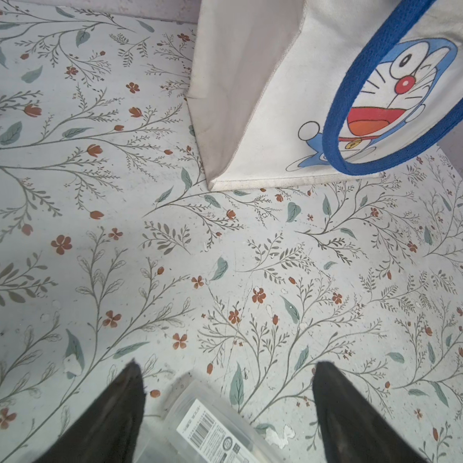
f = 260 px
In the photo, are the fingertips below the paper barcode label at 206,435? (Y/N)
N.
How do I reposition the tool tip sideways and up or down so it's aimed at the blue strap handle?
23.1cm to the right / 6.7cm up.
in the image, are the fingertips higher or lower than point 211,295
Lower.
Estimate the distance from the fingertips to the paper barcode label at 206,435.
14.8cm.
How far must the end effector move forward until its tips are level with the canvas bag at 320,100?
18.8cm.
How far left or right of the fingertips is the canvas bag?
7.3cm to the right.
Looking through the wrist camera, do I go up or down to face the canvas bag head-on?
Up.
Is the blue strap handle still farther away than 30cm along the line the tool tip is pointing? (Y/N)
N.
